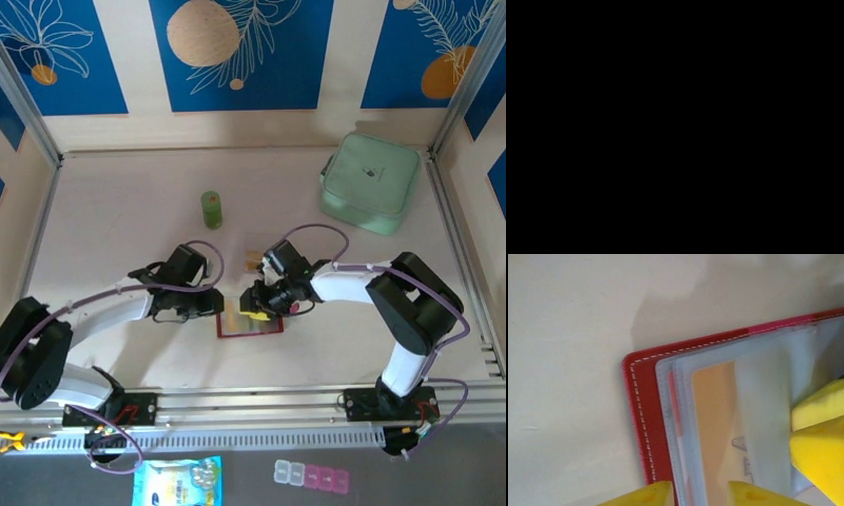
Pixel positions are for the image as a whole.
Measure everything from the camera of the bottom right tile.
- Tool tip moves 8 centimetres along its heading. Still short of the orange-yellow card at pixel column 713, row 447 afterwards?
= no
